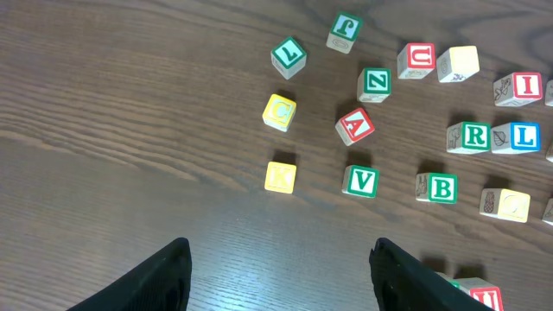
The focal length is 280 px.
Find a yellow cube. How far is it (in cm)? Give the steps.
Location: (279, 180)
Endpoints: (266, 175), (294, 179)
Span in pixels = √((294 − 266)² + (179 − 175)²) = 28 px
True span ≈ 3.0 cm
Depth = focal length × true span / span in pixels = 280 × 3.0 / 28 = 30.0 cm
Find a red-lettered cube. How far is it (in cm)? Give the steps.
Location: (354, 125)
Endpoints: (347, 115), (361, 138)
Span in pixels = √((361 − 347)² + (138 − 115)²) = 27 px
True span ≈ 2.9 cm
Depth = focal length × true span / span in pixels = 280 × 2.9 / 27 = 30.1 cm
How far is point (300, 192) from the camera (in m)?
0.326
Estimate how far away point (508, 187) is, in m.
0.320
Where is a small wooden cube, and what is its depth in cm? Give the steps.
Location: (458, 63)
Endpoints: (456, 46), (459, 81)
Span in pixels = √((459 − 456)² + (81 − 46)²) = 35 px
True span ≈ 3.9 cm
Depth = focal length × true span / span in pixels = 280 × 3.9 / 35 = 31.2 cm
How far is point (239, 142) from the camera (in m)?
0.335
